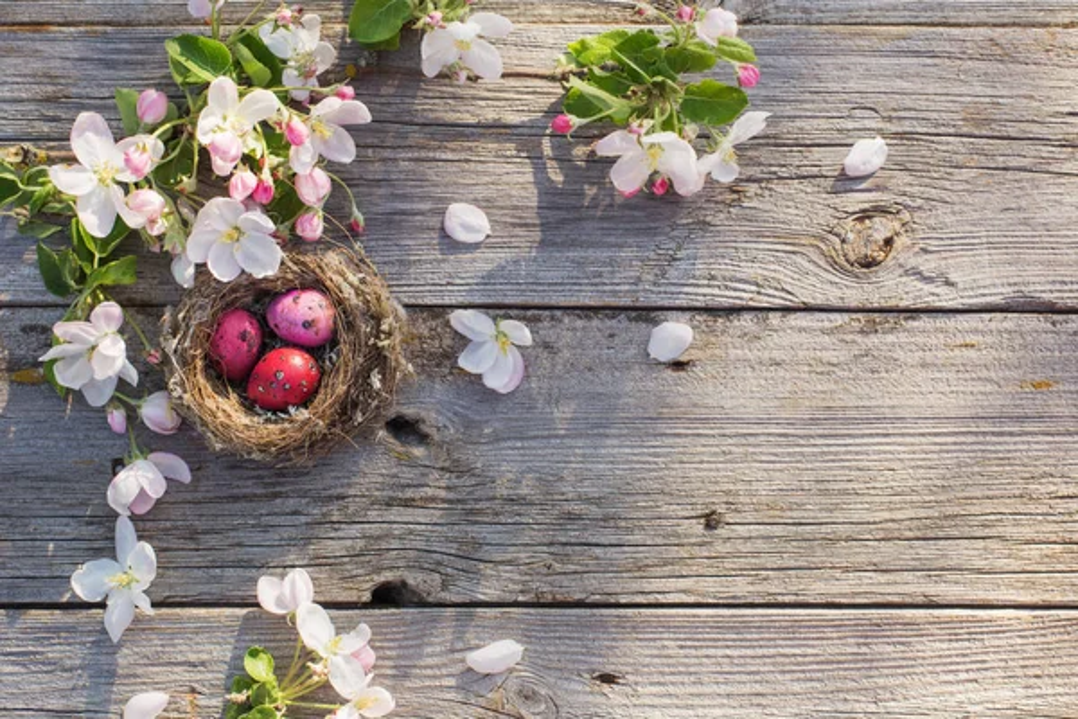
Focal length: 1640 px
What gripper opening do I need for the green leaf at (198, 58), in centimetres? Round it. 2 cm
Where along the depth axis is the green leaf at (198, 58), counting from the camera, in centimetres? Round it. 68 cm
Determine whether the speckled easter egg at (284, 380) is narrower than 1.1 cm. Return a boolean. false
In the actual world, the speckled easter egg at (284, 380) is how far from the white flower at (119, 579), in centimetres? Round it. 11 cm
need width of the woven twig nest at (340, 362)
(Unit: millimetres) 102 mm
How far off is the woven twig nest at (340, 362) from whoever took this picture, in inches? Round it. 27 in
